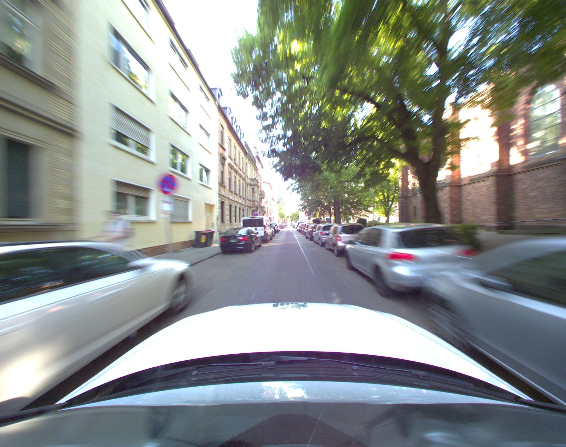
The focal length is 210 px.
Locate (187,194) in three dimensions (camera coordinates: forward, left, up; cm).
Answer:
(1305, 613, 169)

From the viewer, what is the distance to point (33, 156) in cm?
535

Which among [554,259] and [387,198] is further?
[387,198]

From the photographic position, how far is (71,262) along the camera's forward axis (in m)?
2.12

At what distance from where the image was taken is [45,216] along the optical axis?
17.9ft

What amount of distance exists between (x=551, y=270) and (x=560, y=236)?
497mm

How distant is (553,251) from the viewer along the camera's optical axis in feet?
5.35

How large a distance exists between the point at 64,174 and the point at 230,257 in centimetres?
629

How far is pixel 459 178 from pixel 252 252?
2355 centimetres

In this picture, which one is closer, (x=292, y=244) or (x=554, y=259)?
(x=554, y=259)

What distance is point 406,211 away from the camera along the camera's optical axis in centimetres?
3189

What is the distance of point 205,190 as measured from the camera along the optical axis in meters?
15.8

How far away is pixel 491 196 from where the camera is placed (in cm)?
1771

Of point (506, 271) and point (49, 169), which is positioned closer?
point (506, 271)

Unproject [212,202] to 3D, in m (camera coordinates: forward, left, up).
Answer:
(17.21, 6.07, 1.58)

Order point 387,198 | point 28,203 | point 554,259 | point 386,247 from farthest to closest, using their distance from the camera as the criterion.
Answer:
point 387,198
point 28,203
point 386,247
point 554,259

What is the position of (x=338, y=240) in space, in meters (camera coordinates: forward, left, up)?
(9.50, -2.33, -0.80)

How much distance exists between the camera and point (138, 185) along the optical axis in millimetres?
8837

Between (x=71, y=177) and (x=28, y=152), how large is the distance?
3.27ft

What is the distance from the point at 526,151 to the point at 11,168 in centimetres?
2754

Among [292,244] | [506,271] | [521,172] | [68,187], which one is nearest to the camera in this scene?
[506,271]

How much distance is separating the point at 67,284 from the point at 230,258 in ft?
26.0

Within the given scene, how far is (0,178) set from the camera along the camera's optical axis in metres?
4.58
